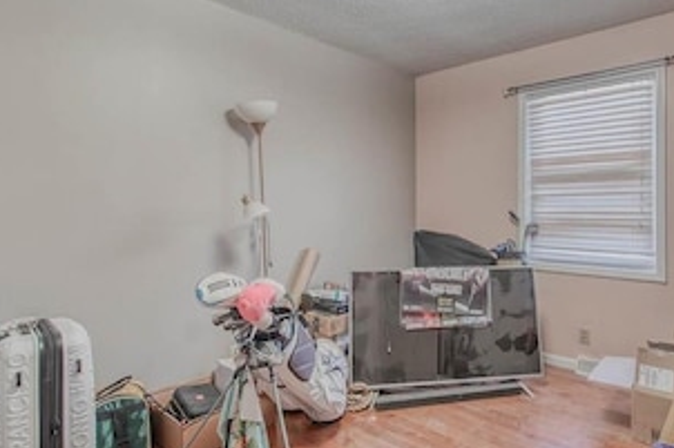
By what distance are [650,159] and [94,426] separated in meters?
3.23

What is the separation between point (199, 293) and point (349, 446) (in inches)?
42.2

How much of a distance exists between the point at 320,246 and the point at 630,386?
2.18 meters

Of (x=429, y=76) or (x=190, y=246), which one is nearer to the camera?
(x=190, y=246)

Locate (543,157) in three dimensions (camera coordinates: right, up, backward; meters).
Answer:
(1.58, 0.50, -3.18)

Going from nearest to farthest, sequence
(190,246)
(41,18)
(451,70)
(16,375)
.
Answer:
(16,375), (41,18), (190,246), (451,70)

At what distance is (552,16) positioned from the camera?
2.67m

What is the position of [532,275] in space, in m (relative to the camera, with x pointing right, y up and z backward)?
(1.32, -0.34, -2.80)

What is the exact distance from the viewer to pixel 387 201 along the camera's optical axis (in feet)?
12.6

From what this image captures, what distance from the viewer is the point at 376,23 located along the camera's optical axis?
3.01 metres

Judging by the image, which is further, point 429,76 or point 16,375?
point 429,76

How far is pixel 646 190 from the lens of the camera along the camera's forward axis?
2.64 m

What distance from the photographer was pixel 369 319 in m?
2.89

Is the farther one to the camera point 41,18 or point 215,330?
point 215,330

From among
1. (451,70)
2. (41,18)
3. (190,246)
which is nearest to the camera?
(41,18)

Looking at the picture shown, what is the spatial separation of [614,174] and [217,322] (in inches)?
102

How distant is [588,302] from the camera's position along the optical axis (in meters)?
2.90

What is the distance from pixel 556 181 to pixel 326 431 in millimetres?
2258

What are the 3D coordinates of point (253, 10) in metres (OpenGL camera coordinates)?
(-0.43, 1.30, -2.97)

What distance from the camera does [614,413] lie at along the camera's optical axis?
2312mm

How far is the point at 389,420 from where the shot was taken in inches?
99.9

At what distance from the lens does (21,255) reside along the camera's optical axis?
7.80 ft

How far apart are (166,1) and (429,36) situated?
1617mm
